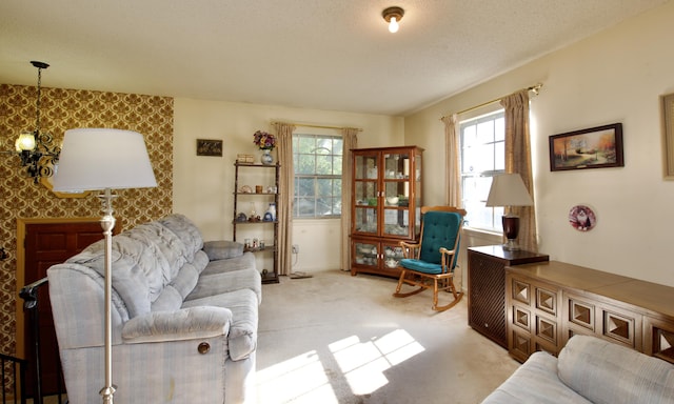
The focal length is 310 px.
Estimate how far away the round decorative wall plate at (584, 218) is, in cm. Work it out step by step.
Edge pixels: (568, 218), (596, 218)
Real size: about 23.2 cm
Size in pixels = 596 - 568 = 28 px
Distance from the camera = focal length * real size / size in pixels = 310 * 23.2 / 28 = 256.9 cm
